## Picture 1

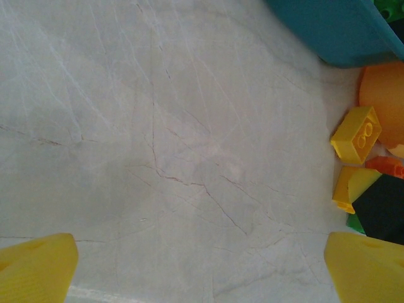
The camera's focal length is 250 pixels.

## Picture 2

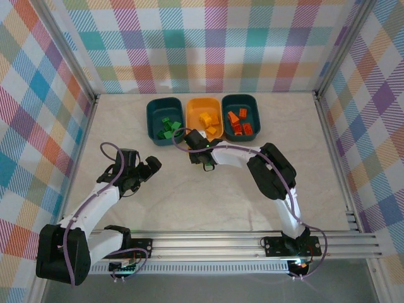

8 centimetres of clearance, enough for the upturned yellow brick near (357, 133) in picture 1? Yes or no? yes
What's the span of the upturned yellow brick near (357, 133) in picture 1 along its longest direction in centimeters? approx. 6 centimetres
